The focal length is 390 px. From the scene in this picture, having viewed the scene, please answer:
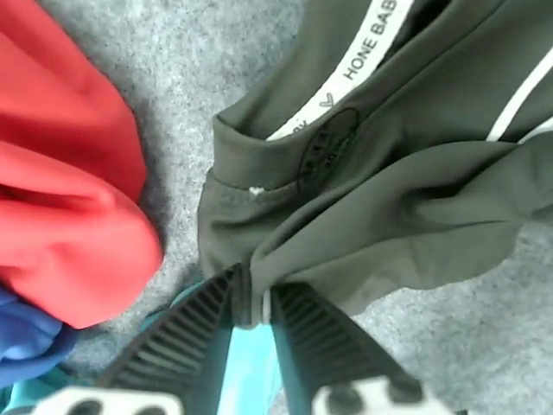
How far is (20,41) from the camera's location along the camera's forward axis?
0.418 feet

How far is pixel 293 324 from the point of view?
0.10 meters

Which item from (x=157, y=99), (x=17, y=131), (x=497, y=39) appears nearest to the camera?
(x=17, y=131)

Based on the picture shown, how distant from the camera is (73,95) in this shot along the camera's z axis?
5.03 inches

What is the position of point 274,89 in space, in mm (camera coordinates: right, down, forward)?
(0, -42, 137)

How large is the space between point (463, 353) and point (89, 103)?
205 millimetres

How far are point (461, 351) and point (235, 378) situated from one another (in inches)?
4.57

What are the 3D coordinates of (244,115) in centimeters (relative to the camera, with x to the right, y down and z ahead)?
(-1.1, -3.3, 13.8)

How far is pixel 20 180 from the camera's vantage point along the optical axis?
4.33 inches

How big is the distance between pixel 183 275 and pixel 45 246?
0.07 metres

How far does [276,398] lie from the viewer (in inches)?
8.21

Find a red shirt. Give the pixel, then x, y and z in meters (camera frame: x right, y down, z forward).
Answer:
(60, 199), at (-0.063, -0.003, 0.116)

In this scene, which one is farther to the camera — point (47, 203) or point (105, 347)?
point (105, 347)

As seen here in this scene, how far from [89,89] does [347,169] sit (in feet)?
0.32

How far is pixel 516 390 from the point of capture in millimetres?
209

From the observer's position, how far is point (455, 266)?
0.16 m

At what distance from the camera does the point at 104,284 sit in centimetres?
14.7

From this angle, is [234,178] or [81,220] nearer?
[81,220]
